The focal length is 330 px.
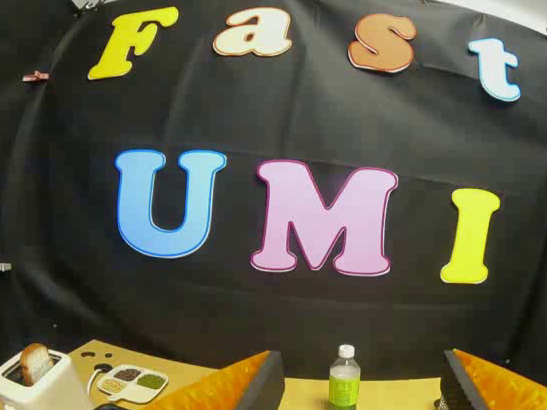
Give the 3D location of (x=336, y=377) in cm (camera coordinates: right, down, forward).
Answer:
(9.3, 35.3, 50.5)

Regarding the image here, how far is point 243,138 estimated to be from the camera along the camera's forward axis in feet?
2.683

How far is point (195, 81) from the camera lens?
85.0 centimetres

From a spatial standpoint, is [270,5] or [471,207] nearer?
[471,207]

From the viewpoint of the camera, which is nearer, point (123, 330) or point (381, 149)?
point (381, 149)

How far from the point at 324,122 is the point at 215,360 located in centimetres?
77.5

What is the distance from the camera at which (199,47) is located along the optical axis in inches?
33.84

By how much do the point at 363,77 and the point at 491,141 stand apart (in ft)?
1.329

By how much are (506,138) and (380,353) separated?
772mm

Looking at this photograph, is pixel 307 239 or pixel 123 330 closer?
pixel 307 239

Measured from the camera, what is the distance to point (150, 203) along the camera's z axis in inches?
33.33

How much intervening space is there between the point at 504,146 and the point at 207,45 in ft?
3.013

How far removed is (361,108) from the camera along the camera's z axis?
0.782m

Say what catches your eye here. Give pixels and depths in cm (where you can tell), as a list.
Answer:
- small bottle (345, 385): 49.5 cm
- white toaster (43, 394)
- white divided dish (133, 381): 62.6 cm

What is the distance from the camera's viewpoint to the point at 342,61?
79.7 centimetres

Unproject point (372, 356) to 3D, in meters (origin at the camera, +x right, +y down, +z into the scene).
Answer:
(0.236, 0.454, 0.742)

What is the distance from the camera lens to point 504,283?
2.311ft

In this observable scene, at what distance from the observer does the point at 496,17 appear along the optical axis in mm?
750
